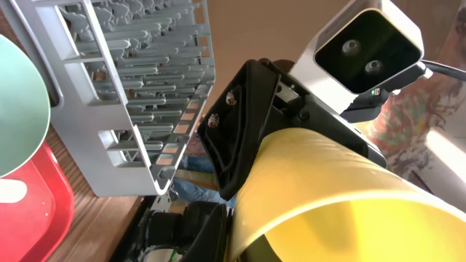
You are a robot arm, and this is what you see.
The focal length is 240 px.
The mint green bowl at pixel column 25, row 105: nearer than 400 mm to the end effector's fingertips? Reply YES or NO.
YES

